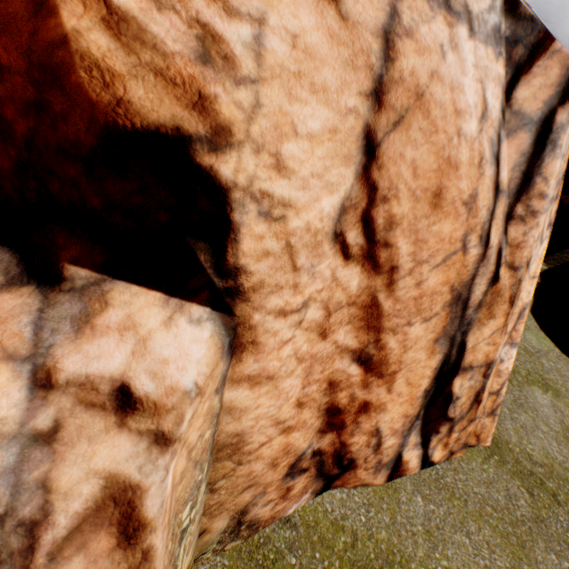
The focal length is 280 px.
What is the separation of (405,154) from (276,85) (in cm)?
169

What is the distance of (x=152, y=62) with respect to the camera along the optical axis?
64.4 inches

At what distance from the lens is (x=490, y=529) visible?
5641 mm

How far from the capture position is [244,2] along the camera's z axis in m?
1.89

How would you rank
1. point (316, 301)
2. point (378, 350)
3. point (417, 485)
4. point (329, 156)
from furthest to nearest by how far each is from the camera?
point (417, 485), point (378, 350), point (316, 301), point (329, 156)

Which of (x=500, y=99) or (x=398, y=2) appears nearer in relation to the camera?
(x=398, y=2)

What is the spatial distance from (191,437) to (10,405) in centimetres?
109

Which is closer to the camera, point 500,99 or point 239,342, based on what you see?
point 239,342

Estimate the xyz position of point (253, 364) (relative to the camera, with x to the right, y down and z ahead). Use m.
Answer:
(-0.30, 0.78, 2.80)

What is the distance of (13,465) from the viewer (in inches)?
60.1

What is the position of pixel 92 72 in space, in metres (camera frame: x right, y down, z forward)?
(-1.01, -1.12, 1.50)

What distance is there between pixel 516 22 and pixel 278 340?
498 cm

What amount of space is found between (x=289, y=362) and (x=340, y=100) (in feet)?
8.34

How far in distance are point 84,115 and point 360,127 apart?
7.00 feet

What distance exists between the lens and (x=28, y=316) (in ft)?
5.91

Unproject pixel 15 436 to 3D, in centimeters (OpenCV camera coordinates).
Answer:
(-149, 84, 157)

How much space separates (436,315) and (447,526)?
434 cm

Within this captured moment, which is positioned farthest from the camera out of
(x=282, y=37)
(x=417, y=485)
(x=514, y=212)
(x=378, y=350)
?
(x=417, y=485)

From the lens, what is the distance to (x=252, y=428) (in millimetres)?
3211

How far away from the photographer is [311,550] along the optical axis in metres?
4.32

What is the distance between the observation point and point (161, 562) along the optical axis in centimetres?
181

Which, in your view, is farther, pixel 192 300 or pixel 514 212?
pixel 514 212

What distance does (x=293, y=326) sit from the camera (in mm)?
2967
